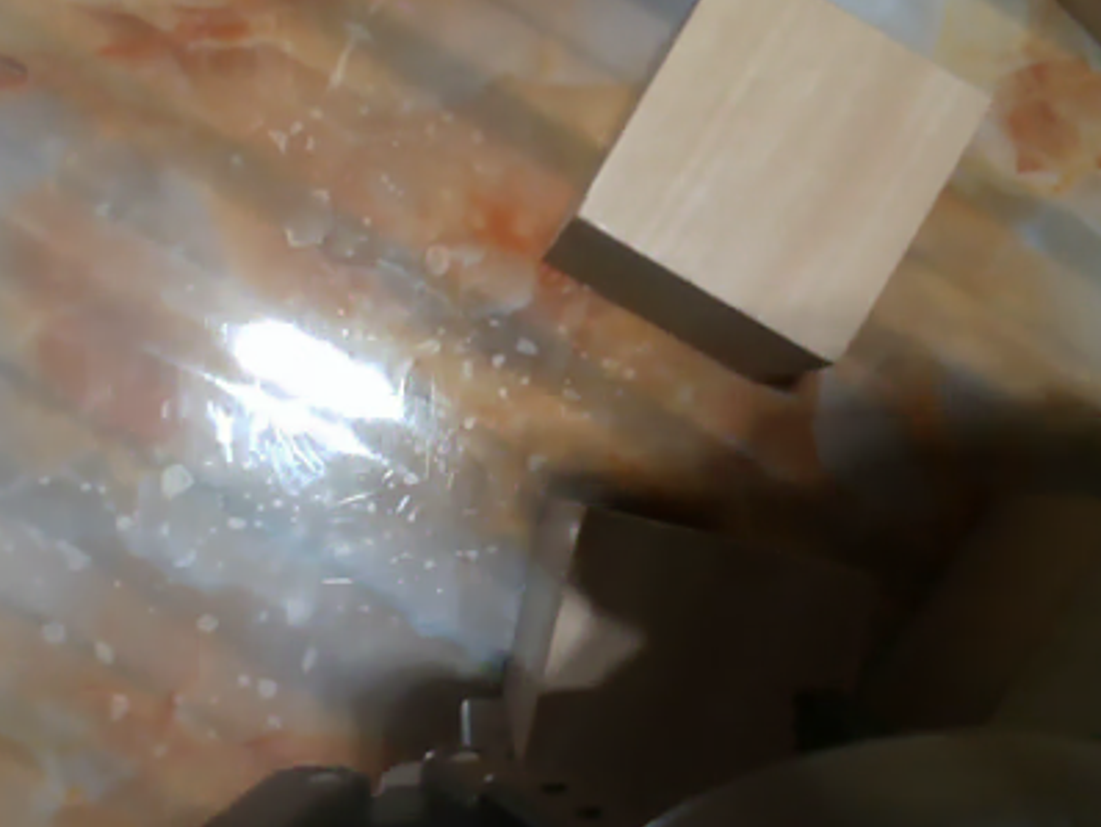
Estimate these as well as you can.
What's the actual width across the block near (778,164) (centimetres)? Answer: Probably around 5.9 cm.
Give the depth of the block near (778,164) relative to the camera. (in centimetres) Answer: Roughly 24.2 cm from the viewpoint.
